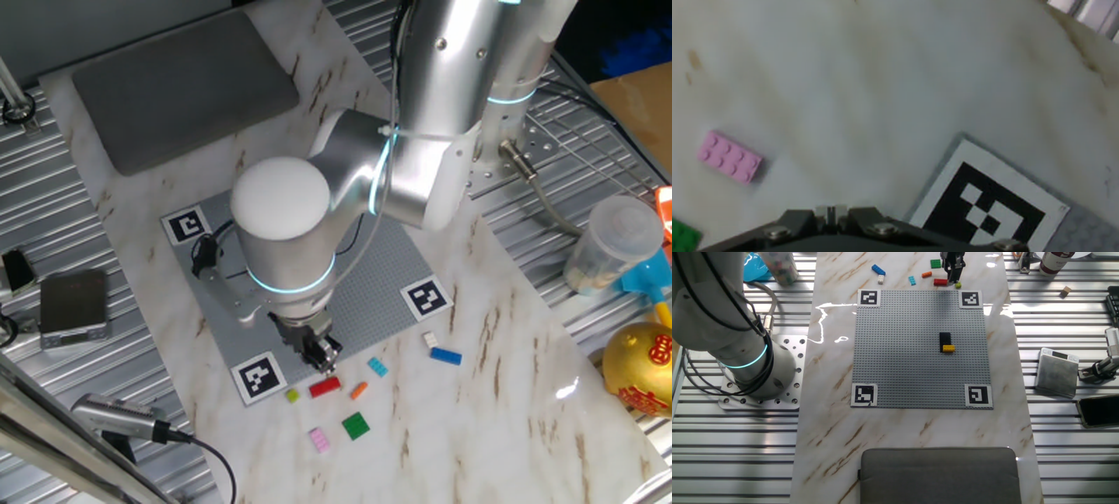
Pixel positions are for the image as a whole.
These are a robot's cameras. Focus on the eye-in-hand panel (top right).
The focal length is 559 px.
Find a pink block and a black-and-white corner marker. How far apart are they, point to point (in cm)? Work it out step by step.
Pink block: pixel (732, 158), depth ~ 29.4 cm
Black-and-white corner marker: pixel (987, 204), depth ~ 29.6 cm
Difference in the image plane ~ 13.7 cm
Depth difference = 29.6 - 29.4 = 0.2 cm
Straight-line distance = sqrt(difference in the image plane**2 + depth difference**2) = sqrt(13.7**2 + 0.2**2) = 13.7 cm
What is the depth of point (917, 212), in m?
0.30
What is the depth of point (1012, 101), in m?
0.30
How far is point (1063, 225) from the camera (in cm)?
29.6
